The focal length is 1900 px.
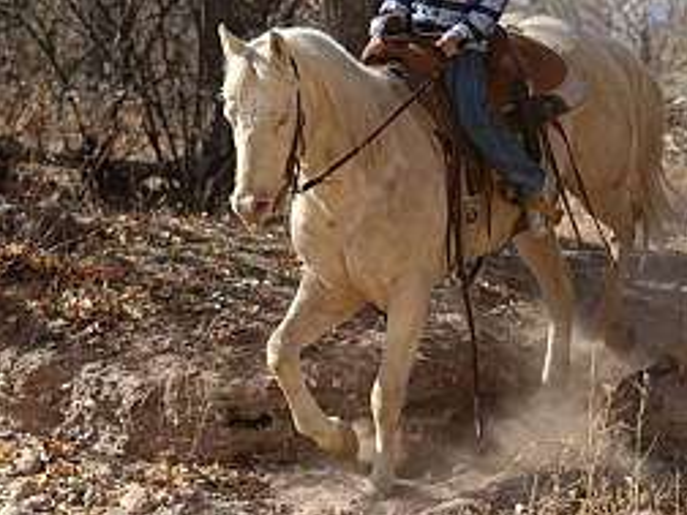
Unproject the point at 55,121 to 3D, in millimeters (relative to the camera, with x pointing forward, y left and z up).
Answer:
(12547, 1888, 897)

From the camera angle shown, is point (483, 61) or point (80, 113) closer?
point (483, 61)

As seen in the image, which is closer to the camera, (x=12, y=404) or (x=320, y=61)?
(x=320, y=61)

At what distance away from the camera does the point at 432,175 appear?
8.34 m

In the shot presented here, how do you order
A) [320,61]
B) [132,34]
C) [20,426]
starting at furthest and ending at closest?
[132,34], [20,426], [320,61]

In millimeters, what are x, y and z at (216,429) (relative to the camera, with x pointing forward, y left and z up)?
(9105, 601, -816)

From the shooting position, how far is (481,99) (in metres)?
8.49

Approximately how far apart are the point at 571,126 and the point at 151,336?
2399 millimetres

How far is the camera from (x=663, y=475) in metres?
8.64

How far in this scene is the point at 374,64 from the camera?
28.0 ft

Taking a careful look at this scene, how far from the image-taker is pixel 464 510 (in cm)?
828

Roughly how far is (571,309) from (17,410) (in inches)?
109

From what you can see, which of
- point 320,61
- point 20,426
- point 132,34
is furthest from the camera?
point 132,34

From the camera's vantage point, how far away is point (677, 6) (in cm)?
2527

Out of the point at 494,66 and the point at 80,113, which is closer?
the point at 494,66

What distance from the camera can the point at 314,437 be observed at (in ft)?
27.4

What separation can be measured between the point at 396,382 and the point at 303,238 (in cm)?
75

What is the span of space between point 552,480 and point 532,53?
1999 millimetres

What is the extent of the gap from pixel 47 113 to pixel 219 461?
3684mm

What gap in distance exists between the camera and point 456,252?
8569mm

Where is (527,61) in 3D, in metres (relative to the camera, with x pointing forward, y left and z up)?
(8.84, -0.86, 0.92)

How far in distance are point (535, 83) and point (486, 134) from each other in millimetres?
544

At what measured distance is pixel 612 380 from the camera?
9536 mm
